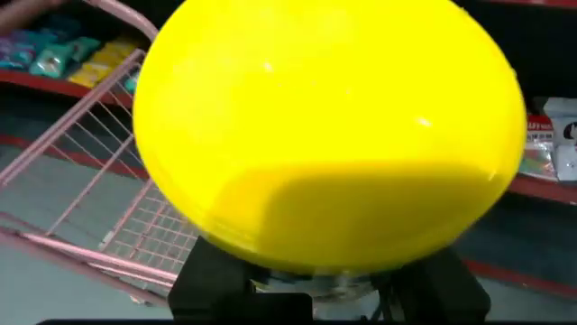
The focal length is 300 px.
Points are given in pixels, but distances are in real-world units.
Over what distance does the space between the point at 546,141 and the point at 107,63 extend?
128.8cm

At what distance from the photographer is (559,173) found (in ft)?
2.230

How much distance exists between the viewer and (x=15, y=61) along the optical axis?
0.954 m

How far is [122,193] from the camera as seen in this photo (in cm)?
120.9

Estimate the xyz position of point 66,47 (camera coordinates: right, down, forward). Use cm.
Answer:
(-77.1, -42.1, 97.4)

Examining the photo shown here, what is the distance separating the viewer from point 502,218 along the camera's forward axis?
1067 mm

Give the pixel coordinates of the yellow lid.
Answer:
[329, 135]

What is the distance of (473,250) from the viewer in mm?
1016

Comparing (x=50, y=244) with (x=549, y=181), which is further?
(x=549, y=181)

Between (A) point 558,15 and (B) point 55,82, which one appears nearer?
(A) point 558,15

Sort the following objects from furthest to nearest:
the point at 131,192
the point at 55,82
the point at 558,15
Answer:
the point at 131,192 > the point at 55,82 > the point at 558,15

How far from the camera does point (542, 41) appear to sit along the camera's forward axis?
2.359 feet

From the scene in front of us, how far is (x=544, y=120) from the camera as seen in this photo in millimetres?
722

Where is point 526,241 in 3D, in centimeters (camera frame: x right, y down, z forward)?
(83.5, 25.3, 102.6)

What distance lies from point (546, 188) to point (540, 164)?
0.189ft

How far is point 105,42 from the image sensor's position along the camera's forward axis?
1033mm

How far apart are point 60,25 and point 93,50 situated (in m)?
0.207

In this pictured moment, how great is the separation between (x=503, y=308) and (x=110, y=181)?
61.23 inches
